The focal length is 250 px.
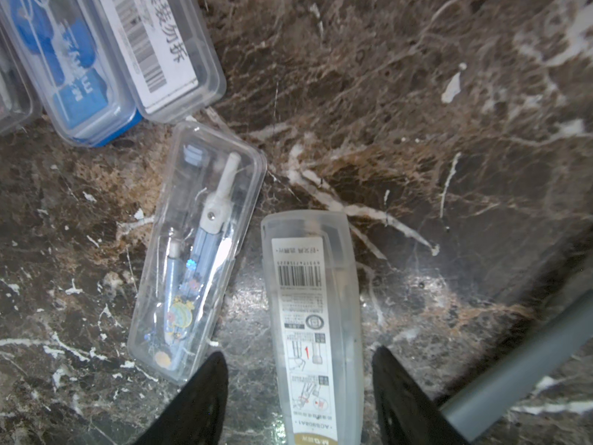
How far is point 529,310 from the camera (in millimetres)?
116

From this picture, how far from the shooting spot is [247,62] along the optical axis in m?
0.118

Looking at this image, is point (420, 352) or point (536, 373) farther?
point (420, 352)

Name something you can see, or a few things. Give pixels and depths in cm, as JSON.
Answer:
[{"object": "frosted case", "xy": [314, 289], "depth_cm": 11.5}]

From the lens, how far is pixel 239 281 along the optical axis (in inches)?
5.70

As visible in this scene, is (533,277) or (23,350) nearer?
(533,277)

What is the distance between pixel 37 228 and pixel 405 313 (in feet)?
0.784

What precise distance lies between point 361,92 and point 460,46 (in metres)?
0.041

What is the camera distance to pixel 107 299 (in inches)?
6.70

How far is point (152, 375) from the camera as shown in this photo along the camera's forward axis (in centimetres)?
17.7

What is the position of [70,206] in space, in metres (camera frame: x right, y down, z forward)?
(-0.144, -0.009, 0.160)

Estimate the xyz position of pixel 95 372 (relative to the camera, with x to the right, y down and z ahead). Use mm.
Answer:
(-151, 105, 188)

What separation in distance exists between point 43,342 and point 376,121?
10.91 inches

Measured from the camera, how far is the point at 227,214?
12.1 cm

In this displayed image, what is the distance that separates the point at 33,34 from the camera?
12.3 cm

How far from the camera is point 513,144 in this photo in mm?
103

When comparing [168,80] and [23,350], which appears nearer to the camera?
[168,80]

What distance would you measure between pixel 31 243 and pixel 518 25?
0.294 m
